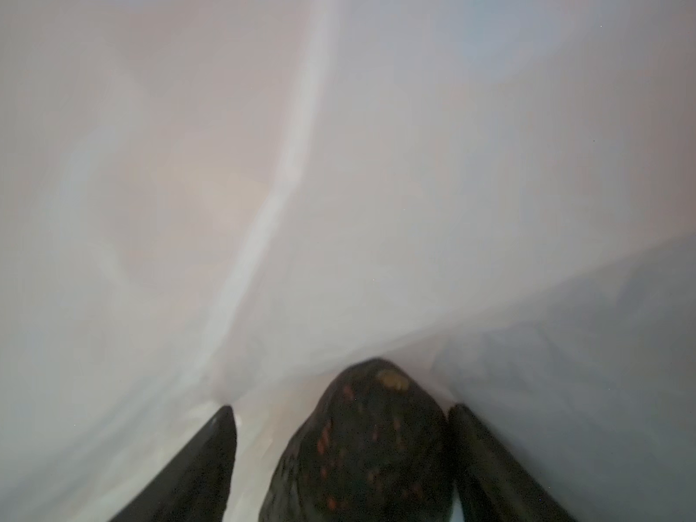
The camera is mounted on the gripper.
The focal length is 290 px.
> I want to know how far the near-black fruit located at x=364, y=451 is from the camera.
Options: 165 millimetres | 16 millimetres | 76 millimetres | 35 millimetres
76 millimetres
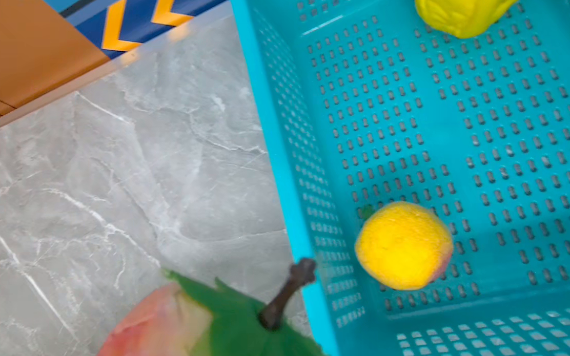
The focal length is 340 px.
> I want to know how far the basket located at x=281, y=174 is from the camera.
Options: 628 millimetres | 250 millimetres | 995 millimetres | 396 millimetres
250 millimetres
